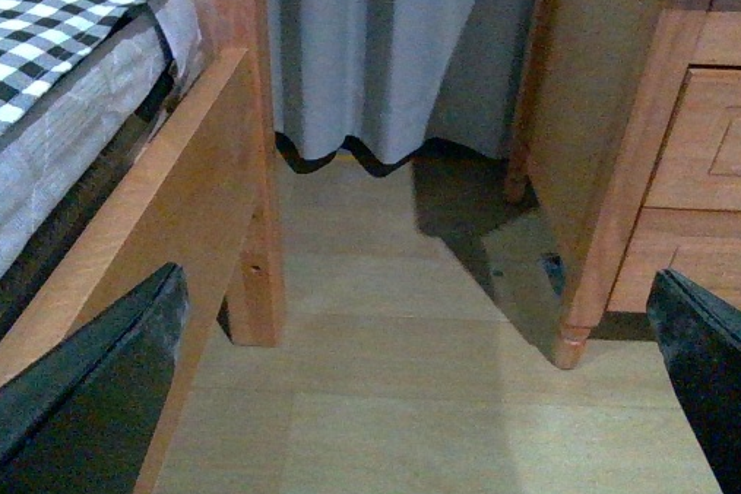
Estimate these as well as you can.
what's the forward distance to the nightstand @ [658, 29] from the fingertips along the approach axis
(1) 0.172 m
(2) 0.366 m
2

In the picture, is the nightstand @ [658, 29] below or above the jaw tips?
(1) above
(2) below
1

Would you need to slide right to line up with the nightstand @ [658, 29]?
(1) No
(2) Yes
2

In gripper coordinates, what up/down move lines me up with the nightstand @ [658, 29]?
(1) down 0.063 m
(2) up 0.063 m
1

